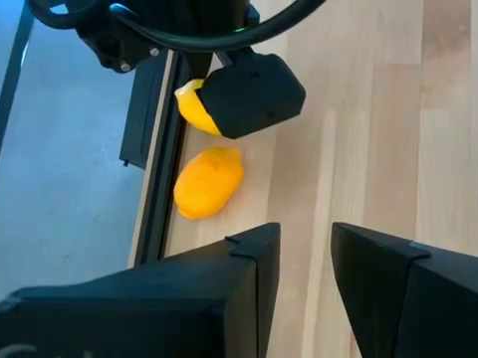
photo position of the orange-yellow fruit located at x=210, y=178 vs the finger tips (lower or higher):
higher
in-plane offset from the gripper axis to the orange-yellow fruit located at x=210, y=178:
left: 73mm; down: 42mm
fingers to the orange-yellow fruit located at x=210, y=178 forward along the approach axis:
181mm
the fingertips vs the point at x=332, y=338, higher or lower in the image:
higher
